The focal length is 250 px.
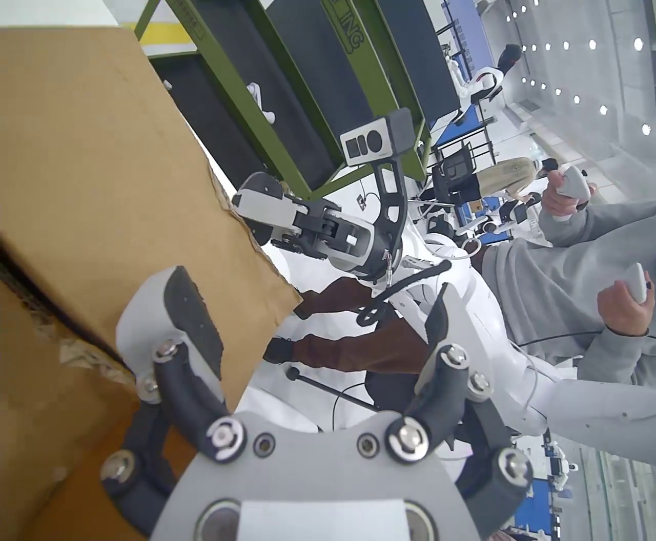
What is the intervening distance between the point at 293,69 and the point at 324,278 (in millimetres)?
1035

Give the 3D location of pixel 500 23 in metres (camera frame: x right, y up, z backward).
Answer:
(3.232, 4.436, -3.827)

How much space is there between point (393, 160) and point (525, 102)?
7.216 m

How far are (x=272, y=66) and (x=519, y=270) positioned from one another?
39.26 inches

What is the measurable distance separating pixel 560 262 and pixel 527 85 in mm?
6731

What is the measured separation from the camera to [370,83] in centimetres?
51.9

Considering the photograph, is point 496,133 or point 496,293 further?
point 496,133

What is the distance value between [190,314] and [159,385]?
33 mm

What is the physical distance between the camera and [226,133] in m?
0.992

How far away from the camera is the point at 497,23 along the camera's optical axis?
12.570 feet

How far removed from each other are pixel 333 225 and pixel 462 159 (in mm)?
3377

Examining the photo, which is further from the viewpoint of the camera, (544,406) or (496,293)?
(496,293)

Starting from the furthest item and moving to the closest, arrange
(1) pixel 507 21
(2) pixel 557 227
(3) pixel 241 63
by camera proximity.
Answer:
1. (1) pixel 507 21
2. (3) pixel 241 63
3. (2) pixel 557 227

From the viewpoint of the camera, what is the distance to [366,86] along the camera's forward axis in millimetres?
525

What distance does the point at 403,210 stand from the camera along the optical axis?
245 millimetres

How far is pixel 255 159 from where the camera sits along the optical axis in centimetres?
109.4

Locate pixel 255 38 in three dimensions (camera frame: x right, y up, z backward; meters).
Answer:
(-0.212, 0.780, -0.768)

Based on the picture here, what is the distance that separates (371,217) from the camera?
224.1 centimetres

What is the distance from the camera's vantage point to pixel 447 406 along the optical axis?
6.8cm

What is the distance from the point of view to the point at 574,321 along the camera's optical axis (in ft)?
1.646

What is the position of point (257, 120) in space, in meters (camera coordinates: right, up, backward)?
(-0.176, 0.433, -0.682)

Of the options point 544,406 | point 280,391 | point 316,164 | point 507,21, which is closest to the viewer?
point 544,406
